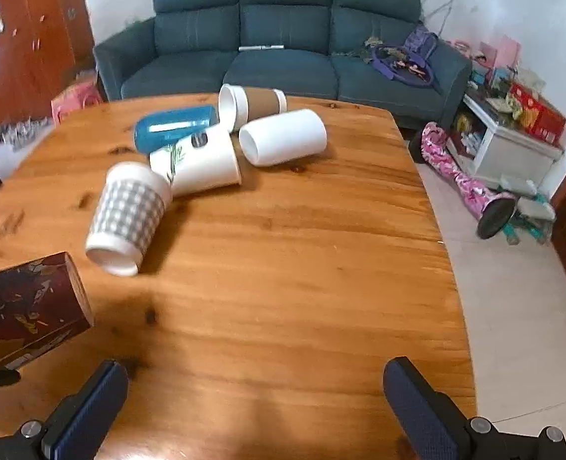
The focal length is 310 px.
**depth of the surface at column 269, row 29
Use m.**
1.62 m

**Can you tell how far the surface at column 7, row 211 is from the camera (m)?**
0.31 m

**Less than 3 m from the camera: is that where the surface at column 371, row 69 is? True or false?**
True

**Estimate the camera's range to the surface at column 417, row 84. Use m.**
1.34 m

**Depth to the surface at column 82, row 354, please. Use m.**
0.19 m

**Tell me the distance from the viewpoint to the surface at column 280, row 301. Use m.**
0.24 m

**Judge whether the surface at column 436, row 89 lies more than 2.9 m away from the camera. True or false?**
False

